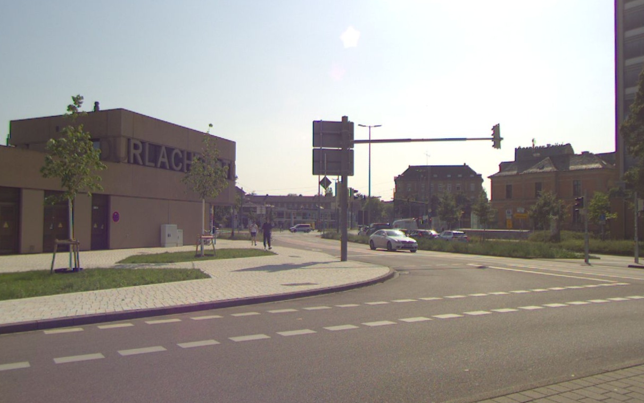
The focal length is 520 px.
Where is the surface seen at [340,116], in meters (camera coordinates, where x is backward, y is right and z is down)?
(-23.59, 0.78, -3.65)

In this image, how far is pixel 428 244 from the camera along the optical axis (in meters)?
40.6

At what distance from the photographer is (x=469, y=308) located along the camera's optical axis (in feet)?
30.1

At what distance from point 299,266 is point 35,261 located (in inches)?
394

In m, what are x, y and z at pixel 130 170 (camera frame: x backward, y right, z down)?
(-28.93, -10.91, -1.73)

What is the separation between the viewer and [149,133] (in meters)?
30.6

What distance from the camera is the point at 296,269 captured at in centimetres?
1624

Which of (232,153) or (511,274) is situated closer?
(511,274)

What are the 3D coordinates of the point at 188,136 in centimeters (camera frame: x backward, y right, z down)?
(-3439, -894, -422)

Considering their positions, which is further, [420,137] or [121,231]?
[121,231]

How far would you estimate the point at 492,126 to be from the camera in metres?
26.7

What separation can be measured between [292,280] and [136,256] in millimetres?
11409

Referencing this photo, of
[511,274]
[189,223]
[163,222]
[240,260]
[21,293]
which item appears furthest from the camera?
[189,223]

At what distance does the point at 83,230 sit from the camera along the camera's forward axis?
83.5 ft

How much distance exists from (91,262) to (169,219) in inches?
533

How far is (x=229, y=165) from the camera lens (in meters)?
39.6

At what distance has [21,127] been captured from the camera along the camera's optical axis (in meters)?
30.4

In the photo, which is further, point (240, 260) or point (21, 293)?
point (240, 260)

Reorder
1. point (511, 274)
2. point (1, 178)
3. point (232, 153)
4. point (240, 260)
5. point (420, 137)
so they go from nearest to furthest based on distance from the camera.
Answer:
1. point (511, 274)
2. point (240, 260)
3. point (1, 178)
4. point (420, 137)
5. point (232, 153)

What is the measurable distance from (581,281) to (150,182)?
78.0 feet

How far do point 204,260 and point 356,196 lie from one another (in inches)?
2419

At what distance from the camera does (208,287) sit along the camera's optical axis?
36.9 feet

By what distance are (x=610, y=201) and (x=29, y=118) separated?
59573 millimetres
